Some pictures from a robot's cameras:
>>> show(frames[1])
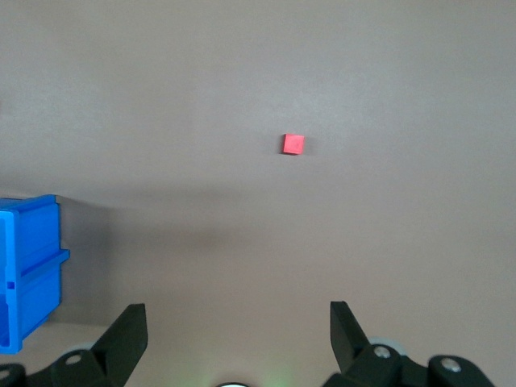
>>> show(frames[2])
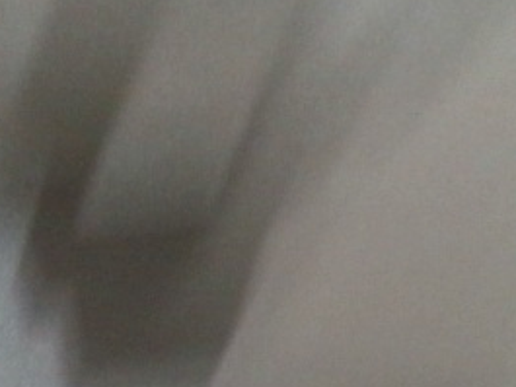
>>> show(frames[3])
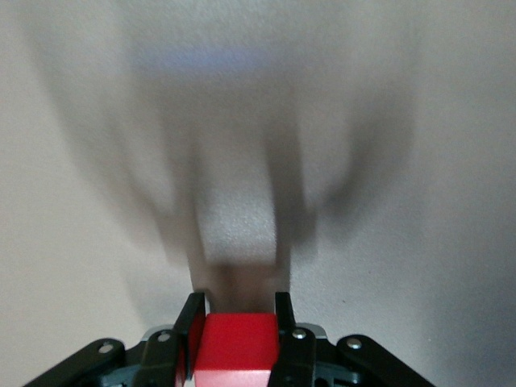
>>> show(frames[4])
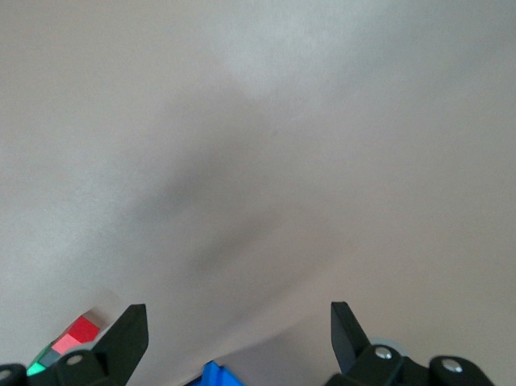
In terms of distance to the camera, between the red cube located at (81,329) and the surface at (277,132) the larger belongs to the red cube located at (81,329).
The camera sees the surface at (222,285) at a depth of 43.1 centimetres.
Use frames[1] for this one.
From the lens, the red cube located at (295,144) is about 59.0 centimetres away.
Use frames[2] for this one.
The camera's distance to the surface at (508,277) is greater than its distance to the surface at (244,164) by 3.3 centimetres.
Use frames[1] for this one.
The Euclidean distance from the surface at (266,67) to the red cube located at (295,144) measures 15.7 centimetres.
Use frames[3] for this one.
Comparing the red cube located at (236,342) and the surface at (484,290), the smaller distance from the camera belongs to the red cube located at (236,342).
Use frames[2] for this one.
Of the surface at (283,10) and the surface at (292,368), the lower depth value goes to the surface at (283,10).
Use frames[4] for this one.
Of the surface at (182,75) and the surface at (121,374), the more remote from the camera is the surface at (182,75).
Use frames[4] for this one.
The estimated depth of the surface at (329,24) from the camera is 32.7 centimetres.
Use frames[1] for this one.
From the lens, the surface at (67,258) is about 64.8 centimetres away.
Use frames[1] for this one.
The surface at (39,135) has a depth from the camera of 61.1 centimetres.
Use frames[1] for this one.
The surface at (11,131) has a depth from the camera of 60.9 centimetres.
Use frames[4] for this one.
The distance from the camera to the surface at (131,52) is 33.1 centimetres.
